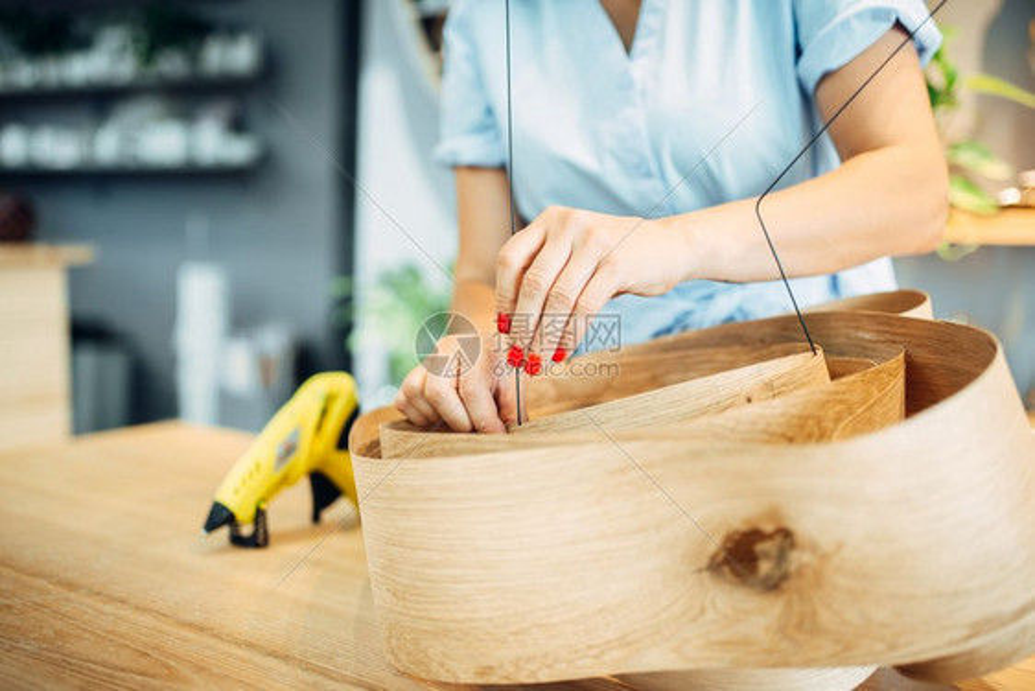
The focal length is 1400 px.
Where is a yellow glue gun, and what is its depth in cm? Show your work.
Location: (291, 459)
Endpoints: (207, 533), (354, 380)
Apparent span = √((354 − 207)² + (533 − 380)²) = 212 px
True span ≈ 16.0 cm
Depth = focal length × true span / apparent span = 1400 × 16.0 / 212 = 105.7 cm
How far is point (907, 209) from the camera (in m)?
0.95
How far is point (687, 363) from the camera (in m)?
0.97
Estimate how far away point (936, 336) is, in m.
0.81
